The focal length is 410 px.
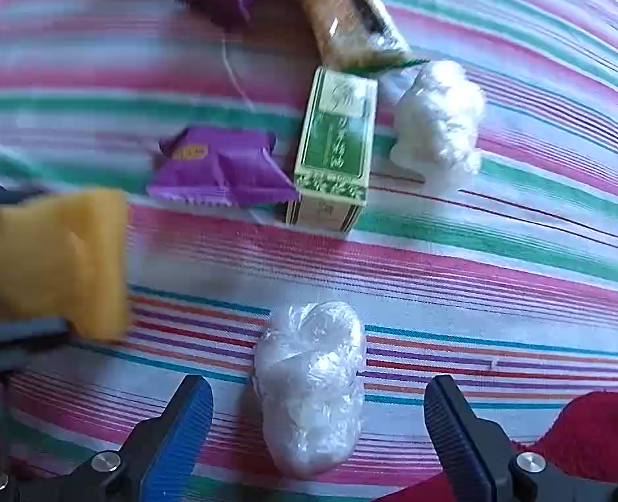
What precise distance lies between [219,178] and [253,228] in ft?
0.14

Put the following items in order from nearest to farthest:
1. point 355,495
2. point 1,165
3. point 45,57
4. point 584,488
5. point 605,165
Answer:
point 584,488
point 355,495
point 1,165
point 45,57
point 605,165

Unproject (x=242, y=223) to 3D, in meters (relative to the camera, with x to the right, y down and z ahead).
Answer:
(-0.031, -0.013, 0.183)

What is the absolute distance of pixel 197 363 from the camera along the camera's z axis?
0.16 meters

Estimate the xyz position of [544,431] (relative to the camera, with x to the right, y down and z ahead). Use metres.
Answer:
(0.121, 0.091, 0.167)

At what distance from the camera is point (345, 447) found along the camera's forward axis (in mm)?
122

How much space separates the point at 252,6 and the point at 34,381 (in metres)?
0.25

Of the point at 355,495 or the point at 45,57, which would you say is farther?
the point at 45,57

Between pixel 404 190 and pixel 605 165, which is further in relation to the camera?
pixel 605 165

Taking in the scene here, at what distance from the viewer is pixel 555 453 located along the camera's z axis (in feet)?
0.41

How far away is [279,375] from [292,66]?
169 millimetres

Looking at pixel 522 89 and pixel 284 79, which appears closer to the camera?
pixel 284 79

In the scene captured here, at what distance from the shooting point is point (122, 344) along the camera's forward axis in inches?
6.39

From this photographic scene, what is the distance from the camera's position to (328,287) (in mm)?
179

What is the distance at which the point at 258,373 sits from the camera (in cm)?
13.8

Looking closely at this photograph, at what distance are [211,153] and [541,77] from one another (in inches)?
9.51

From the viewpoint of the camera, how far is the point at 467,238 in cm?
19.5

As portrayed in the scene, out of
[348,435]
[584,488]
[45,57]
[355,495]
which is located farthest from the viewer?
[45,57]

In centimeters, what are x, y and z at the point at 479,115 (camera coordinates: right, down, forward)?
(8.3, -6.7, 17.8)

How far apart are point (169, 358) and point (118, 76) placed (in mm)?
163

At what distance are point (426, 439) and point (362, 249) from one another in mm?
93

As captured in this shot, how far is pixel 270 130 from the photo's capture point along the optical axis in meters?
0.20

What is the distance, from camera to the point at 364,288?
0.591 feet
